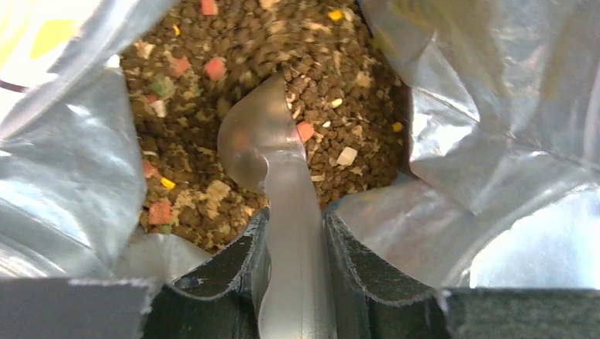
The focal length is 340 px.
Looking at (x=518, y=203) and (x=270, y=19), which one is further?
(x=270, y=19)

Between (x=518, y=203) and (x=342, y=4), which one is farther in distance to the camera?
(x=342, y=4)

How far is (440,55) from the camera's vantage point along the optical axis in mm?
187

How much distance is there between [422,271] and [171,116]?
0.170 m

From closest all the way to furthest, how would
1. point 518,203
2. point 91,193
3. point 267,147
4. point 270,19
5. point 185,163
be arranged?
point 91,193, point 518,203, point 267,147, point 185,163, point 270,19

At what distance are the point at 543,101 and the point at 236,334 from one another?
149mm

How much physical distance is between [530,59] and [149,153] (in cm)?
19.5

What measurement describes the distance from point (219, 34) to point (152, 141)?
0.083 meters

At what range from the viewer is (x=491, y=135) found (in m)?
0.163

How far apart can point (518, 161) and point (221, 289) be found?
138mm

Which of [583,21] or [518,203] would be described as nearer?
[583,21]

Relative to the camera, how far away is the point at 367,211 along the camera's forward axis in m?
0.193

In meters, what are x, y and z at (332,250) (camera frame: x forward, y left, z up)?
(0.104, -0.010, -0.025)

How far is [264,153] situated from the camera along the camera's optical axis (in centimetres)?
17.5

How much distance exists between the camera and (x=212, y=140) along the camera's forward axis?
22.0 centimetres

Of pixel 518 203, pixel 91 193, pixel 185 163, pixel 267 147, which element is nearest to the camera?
pixel 91 193

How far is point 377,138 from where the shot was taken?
0.240 metres

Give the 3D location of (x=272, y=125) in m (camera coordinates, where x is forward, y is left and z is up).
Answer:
(0.184, 0.015, 0.024)

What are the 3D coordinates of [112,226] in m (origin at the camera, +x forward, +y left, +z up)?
(0.101, 0.057, -0.017)

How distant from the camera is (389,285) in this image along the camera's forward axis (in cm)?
7.2

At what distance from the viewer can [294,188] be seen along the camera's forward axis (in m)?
0.151

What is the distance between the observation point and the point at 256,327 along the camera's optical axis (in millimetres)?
80

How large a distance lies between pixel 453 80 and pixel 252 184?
0.124 meters
